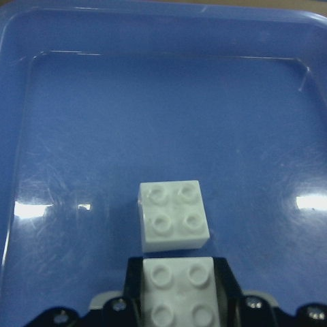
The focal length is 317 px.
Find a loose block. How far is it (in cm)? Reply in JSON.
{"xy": [173, 215], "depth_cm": 16.1}
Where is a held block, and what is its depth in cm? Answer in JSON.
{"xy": [178, 293], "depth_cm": 14.3}
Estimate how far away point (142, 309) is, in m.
0.138
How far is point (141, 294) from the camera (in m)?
0.130
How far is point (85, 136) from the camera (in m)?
0.201
